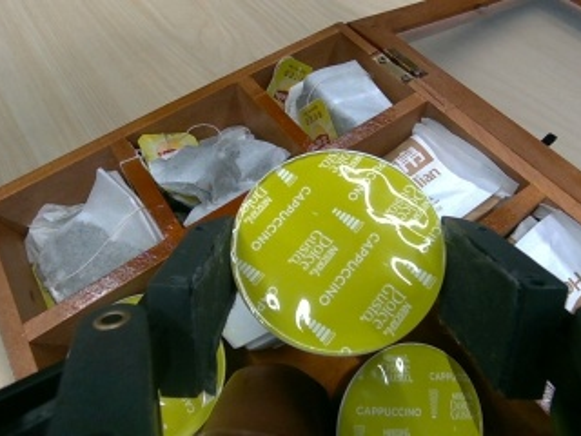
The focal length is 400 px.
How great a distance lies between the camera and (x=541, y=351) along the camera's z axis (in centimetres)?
6.6

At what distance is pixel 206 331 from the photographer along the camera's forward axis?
0.240ft

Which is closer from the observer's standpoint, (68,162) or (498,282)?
(498,282)

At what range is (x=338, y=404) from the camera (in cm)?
12.6

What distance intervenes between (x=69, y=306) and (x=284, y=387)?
7.8cm

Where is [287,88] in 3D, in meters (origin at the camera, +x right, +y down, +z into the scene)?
(-0.001, -0.067, 0.204)

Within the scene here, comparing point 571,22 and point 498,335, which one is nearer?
point 498,335

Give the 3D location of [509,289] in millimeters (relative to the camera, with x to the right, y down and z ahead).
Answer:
(38, 12, 66)

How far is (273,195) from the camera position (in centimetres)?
9.2

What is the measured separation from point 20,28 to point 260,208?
31.4 cm

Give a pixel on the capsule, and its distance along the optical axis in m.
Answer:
(338, 249), 0.086 m

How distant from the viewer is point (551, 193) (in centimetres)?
14.8

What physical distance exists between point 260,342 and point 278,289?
6.8 cm

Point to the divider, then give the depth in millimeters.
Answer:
[144,264], 143 millimeters

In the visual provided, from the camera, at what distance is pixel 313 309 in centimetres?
8.3

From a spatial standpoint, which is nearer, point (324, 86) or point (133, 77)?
point (324, 86)

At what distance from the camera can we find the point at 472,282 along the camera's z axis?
0.254 ft

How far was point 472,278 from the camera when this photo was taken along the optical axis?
78mm

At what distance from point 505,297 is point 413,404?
70mm
